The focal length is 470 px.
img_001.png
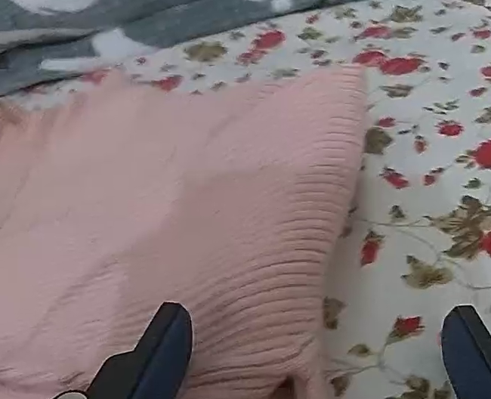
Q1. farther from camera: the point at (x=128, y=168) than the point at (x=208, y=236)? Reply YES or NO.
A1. YES

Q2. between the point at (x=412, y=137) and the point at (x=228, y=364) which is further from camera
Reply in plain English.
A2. Looking at the point at (x=412, y=137) and the point at (x=228, y=364), the one further back is the point at (x=412, y=137).

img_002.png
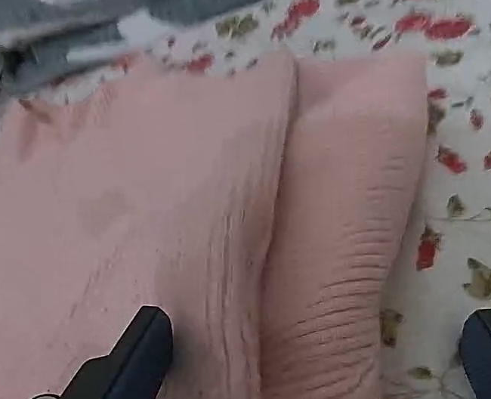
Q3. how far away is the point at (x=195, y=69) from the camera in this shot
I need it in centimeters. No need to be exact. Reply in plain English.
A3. The camera is separated from the point at (x=195, y=69) by 28 cm.

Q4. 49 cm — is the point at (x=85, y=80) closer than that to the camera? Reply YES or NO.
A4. YES

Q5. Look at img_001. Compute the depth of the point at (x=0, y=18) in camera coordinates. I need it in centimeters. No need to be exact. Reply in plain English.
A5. The point at (x=0, y=18) lies at roughly 34 cm from the camera.

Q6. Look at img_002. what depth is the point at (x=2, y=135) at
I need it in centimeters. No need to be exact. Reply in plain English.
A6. The distance between the lens and the point at (x=2, y=135) is 31 cm.

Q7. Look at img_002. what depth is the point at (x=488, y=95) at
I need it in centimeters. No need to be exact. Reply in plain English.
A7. From where the picture was taken, the point at (x=488, y=95) is about 16 cm away.

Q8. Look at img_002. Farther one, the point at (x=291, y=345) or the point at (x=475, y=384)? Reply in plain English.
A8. For the point at (x=291, y=345) versus the point at (x=475, y=384), the deeper object is the point at (x=291, y=345).

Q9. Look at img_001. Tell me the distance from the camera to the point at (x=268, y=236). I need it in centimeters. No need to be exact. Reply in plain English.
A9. Judging by eye, the point at (x=268, y=236) is 14 cm from the camera.

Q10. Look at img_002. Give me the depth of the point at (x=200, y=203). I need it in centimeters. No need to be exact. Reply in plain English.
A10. The picture puts the point at (x=200, y=203) at a depth of 15 cm.

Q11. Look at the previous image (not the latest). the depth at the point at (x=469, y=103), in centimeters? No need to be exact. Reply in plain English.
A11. The camera depth at the point at (x=469, y=103) is 20 cm.

